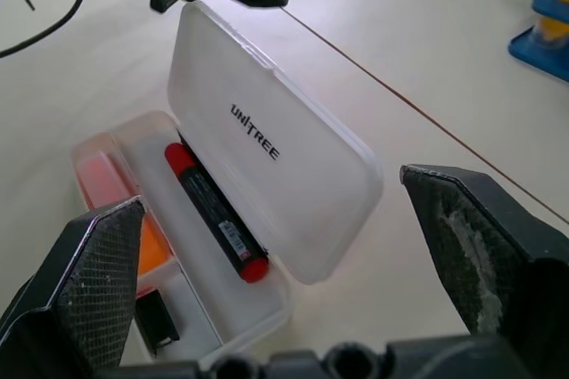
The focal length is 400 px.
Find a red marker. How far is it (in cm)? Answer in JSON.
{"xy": [249, 259], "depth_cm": 23.2}
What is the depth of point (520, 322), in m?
0.06
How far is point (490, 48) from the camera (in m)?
0.37
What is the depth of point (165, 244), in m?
0.25
